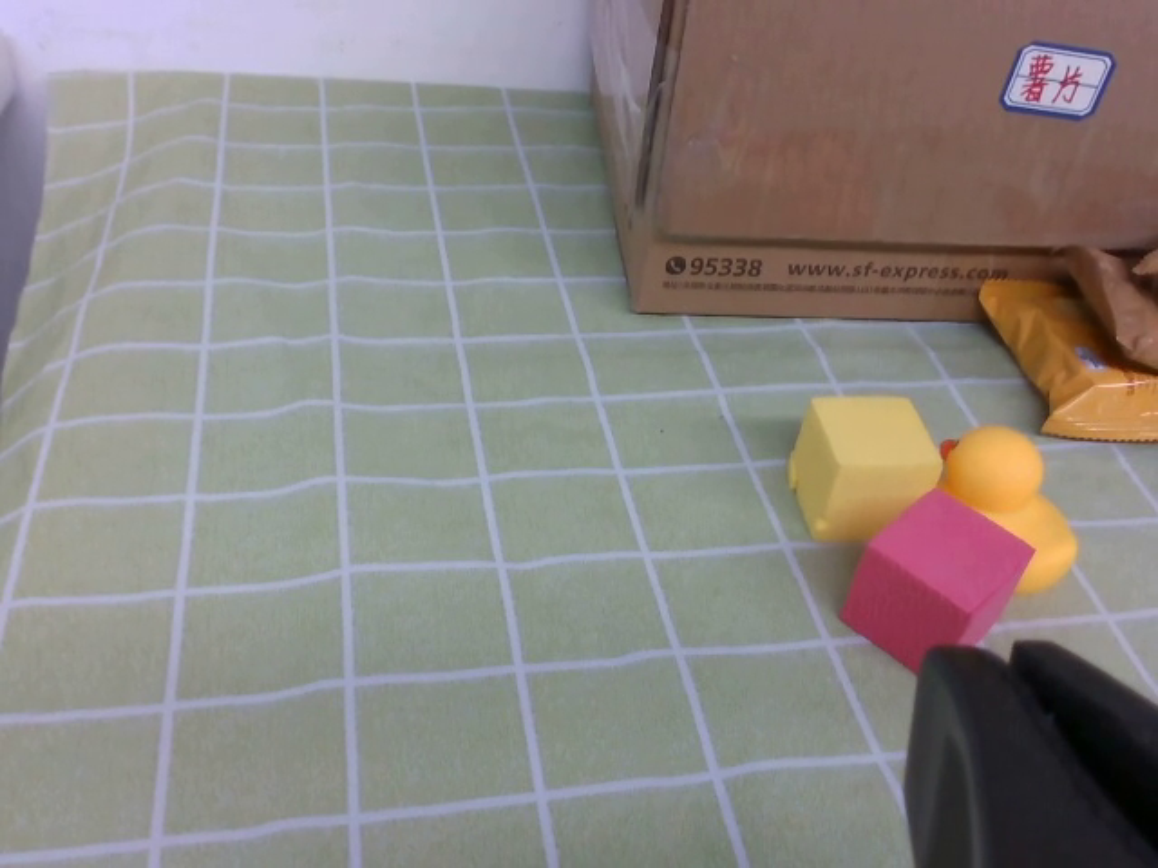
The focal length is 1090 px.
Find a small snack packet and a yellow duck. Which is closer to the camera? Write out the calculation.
Small snack packet: at (1099, 398), depth ≈ 42.8 cm
Yellow duck: at (996, 469), depth ≈ 36.1 cm
Depths: 36.1 < 42.8
Closer: yellow duck
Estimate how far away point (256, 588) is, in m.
0.34
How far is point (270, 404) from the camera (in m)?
0.41
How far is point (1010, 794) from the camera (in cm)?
8.2
